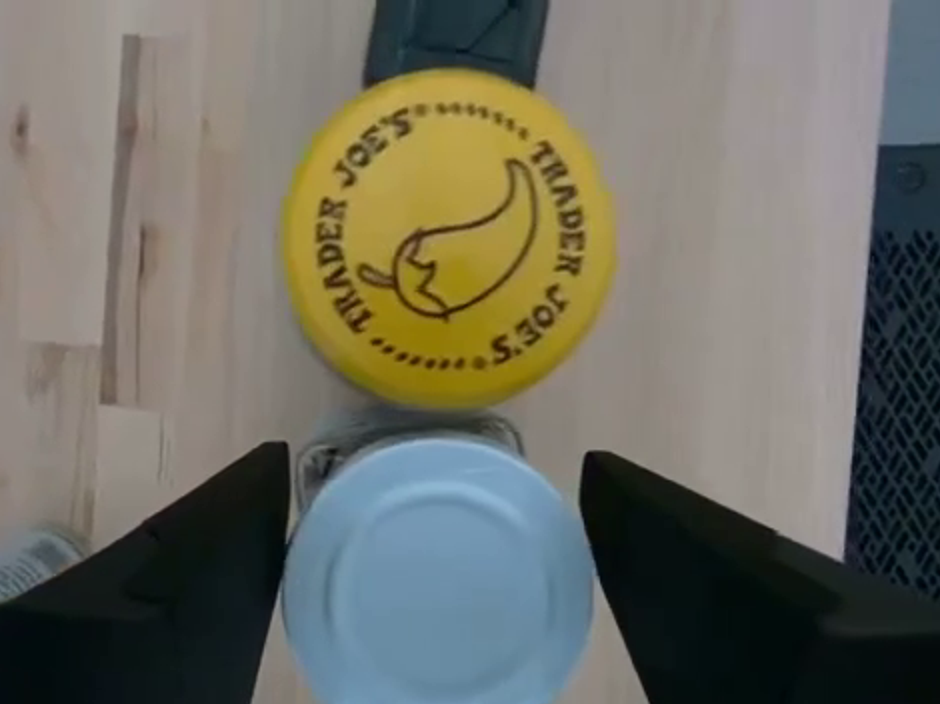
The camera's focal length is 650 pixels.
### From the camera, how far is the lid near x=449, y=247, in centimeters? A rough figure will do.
The depth is 9 centimeters.

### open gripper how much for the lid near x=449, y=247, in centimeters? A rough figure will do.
Probably around 5 centimeters.

